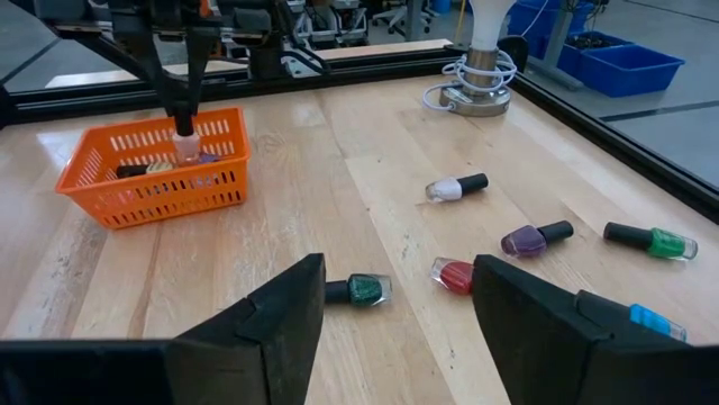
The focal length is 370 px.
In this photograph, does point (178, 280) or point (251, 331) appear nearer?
point (251, 331)

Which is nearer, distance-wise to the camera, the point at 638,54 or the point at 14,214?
the point at 14,214

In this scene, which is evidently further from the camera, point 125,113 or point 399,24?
point 399,24

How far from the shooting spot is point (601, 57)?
8.578 feet

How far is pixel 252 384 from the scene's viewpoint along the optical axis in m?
0.05

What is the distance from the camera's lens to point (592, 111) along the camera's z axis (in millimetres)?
2317

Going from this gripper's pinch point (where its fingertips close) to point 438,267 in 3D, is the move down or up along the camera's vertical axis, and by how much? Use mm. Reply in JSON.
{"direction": "down", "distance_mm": 31}

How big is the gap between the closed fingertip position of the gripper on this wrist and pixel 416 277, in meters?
0.18

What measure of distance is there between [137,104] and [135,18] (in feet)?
0.80

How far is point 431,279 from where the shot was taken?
0.927ft

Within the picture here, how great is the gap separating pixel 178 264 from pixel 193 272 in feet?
0.06

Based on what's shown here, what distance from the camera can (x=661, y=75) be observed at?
247.0cm

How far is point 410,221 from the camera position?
335 mm

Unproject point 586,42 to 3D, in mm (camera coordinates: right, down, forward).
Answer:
(1753, -1249, 2795)

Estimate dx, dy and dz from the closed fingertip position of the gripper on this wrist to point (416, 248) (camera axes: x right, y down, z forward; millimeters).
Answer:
(36, 20, 200)

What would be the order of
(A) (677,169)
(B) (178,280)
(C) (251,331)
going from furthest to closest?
(A) (677,169) > (B) (178,280) > (C) (251,331)

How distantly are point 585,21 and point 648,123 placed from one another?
1.14 metres

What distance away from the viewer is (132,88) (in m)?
0.53

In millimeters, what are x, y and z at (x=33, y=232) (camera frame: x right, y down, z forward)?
(-299, 27, 326)

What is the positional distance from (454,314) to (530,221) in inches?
5.23

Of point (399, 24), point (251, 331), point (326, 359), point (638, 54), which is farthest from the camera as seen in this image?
point (399, 24)

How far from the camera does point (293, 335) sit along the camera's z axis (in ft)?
0.24

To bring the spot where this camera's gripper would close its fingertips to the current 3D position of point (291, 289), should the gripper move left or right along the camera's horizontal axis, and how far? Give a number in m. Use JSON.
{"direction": "left", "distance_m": 0.026}

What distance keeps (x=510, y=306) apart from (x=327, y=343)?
185 millimetres

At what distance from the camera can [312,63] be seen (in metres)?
0.58

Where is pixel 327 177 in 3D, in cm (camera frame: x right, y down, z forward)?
(-3.6, -2.8, 38.8)

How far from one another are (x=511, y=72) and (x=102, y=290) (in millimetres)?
522
